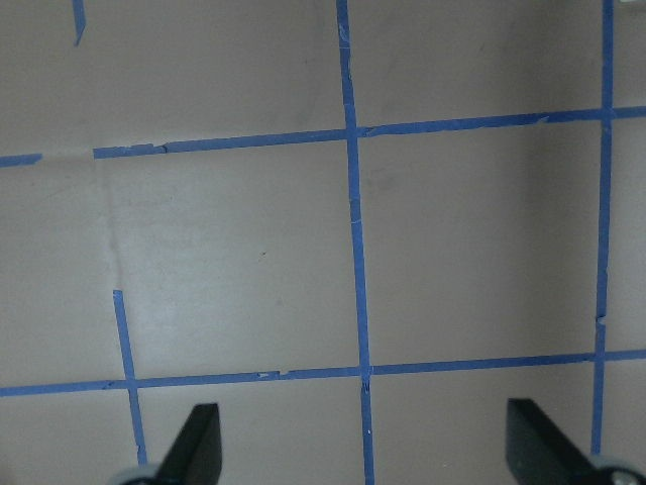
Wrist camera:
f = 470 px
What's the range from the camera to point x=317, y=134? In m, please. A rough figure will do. 0.45 m
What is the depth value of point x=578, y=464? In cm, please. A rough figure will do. 11 cm
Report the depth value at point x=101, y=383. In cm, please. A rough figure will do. 50 cm
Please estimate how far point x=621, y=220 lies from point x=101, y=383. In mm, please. 562 mm
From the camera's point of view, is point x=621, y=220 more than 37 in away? No
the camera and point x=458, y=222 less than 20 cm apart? No
